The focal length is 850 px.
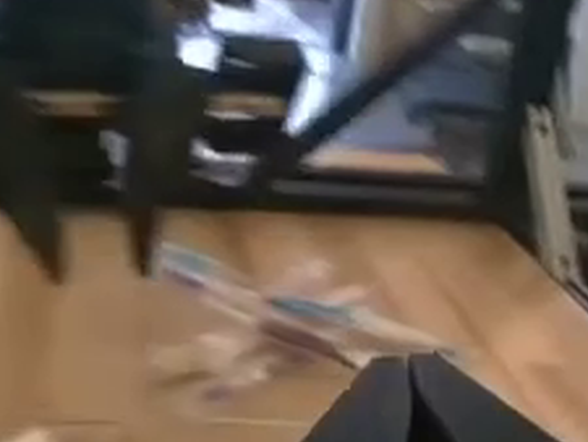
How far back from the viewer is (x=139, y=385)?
0.447 metres

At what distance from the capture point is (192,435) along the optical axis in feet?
1.356

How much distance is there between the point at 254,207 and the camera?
2.307 feet

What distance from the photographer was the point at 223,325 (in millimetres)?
508

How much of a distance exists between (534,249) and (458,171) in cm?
13.2

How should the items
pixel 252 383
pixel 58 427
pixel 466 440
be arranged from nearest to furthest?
pixel 466 440
pixel 58 427
pixel 252 383

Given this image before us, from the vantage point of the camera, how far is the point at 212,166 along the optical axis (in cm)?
70.5

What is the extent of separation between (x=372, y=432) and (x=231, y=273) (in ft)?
1.679

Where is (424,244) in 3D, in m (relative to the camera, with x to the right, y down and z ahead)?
(0.107, 0.019, 0.680)

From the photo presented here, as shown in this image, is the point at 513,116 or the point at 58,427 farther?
the point at 513,116

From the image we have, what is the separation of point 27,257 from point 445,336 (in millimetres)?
280

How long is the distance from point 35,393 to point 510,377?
0.886ft

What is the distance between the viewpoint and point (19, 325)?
1.609 feet

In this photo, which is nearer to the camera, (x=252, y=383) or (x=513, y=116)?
(x=252, y=383)

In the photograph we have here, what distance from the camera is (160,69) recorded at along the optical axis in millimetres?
326

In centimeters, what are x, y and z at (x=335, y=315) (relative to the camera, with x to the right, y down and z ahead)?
(2.7, 5.8, 51.8)

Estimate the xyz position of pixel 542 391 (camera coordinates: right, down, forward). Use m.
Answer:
(0.147, 0.100, 0.490)

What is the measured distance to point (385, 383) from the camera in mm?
94

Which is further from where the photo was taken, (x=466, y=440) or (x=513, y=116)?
(x=513, y=116)

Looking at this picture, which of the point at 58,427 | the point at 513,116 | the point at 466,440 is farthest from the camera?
the point at 513,116

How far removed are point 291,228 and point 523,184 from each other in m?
0.207

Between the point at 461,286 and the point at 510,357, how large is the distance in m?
0.102

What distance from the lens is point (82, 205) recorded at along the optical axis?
2.192ft
